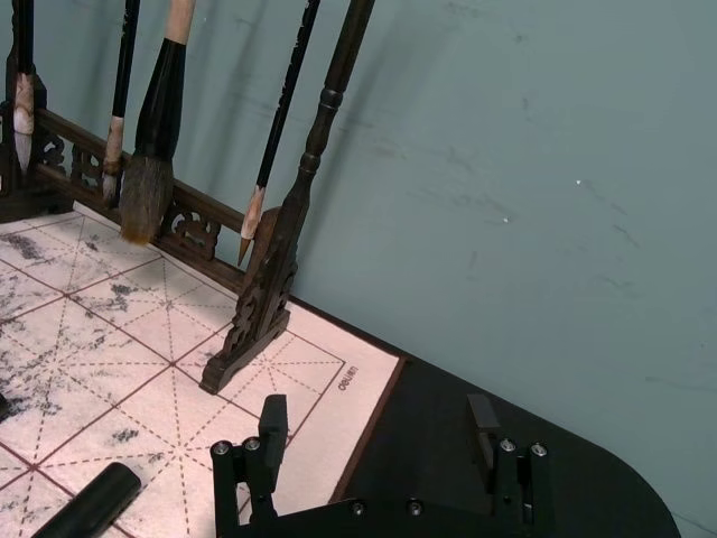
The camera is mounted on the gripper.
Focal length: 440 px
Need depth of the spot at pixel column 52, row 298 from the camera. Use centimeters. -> 31.9
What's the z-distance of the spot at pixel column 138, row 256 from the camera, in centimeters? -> 40.1
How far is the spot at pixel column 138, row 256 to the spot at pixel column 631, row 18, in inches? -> 17.1
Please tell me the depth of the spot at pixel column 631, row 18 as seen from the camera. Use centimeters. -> 30.5
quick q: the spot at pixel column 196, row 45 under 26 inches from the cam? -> Yes
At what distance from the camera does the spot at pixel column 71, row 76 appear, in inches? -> 17.5
